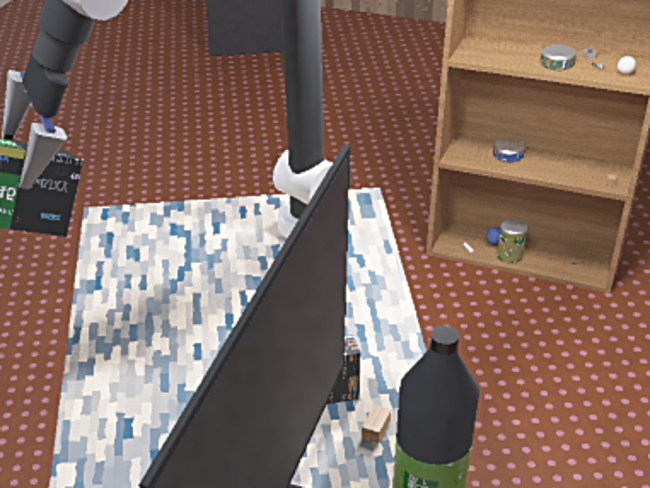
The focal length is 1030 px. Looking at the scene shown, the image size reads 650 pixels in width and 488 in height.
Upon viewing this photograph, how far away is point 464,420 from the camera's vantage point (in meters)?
1.142

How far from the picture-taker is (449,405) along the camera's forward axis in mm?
1126

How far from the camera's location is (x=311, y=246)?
1135 millimetres

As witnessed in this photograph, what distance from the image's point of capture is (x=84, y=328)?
1.607m

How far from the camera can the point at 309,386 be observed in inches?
49.03

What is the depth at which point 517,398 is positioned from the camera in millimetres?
2627

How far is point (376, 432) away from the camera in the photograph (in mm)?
1399

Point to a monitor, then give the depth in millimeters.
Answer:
(256, 458), 1075 millimeters

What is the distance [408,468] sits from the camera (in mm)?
1192

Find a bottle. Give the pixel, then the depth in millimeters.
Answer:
(434,444), 1153 millimeters

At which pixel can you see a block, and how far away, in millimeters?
(376, 424), 1409 millimeters
